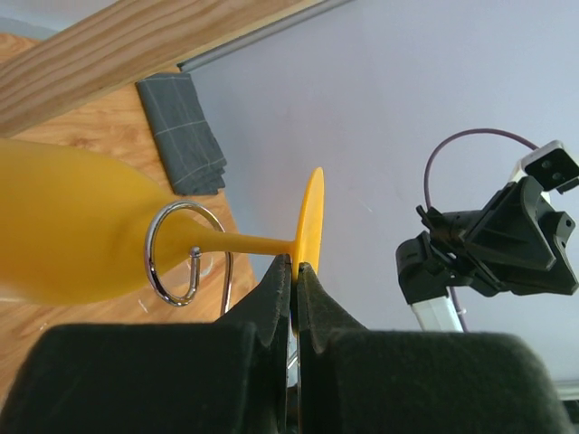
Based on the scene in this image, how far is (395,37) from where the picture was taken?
2.436 ft

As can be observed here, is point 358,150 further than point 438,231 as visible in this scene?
Yes

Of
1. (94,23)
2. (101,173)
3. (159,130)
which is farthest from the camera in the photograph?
(159,130)

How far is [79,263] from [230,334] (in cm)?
13.0

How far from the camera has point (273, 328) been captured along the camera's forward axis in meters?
0.076

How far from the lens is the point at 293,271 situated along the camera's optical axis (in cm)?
12.5

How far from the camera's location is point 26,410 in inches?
1.16

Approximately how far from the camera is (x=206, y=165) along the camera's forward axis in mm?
780

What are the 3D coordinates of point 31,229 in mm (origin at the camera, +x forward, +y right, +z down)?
(133, -101, 3)

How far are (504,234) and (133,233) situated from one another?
34.2 cm

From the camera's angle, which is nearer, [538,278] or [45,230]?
[45,230]

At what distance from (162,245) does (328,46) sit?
29.80 inches

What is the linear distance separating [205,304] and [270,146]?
0.407 meters

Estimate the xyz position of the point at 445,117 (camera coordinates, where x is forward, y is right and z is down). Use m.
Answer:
(0.763, 0.327, -0.222)

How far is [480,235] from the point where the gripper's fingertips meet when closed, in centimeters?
28.8

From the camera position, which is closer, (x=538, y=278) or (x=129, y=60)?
(x=129, y=60)

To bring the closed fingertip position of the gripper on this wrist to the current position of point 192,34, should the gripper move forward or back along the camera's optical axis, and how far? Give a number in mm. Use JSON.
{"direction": "forward", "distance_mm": 79}

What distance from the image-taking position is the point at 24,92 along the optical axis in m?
0.272

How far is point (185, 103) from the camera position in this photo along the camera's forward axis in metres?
0.762

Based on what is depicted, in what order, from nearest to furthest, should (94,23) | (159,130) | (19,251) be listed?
(19,251), (94,23), (159,130)

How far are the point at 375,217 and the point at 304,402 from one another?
82.5 cm

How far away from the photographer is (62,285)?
13.8cm

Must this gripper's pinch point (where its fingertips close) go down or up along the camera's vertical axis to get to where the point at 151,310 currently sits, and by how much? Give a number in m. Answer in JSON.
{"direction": "down", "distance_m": 0.127}

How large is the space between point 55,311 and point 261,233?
0.564m

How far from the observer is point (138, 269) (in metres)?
0.147

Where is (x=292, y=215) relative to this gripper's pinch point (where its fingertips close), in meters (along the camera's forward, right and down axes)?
(0.763, -0.005, -0.030)

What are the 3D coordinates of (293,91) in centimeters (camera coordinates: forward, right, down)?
(82.6, -0.3, -30.1)
